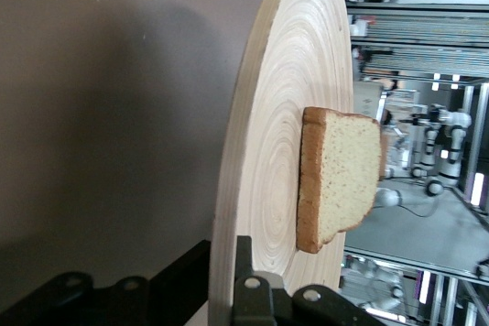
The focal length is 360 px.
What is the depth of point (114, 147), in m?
0.224
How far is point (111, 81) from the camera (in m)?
0.215
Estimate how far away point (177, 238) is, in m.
0.322
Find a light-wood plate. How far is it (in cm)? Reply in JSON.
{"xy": [297, 59], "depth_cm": 20.7}
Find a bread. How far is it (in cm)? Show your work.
Location: (342, 146)
Edge pixels: (336, 234), (343, 113)
Size in the image = sqrt((343 - 336)^2 + (234 - 113)^2) = 121 px
True size ≈ 7.9 cm
Distance = focal length * true size / size in the image = 360 * 7.9 / 121 = 23.5 cm
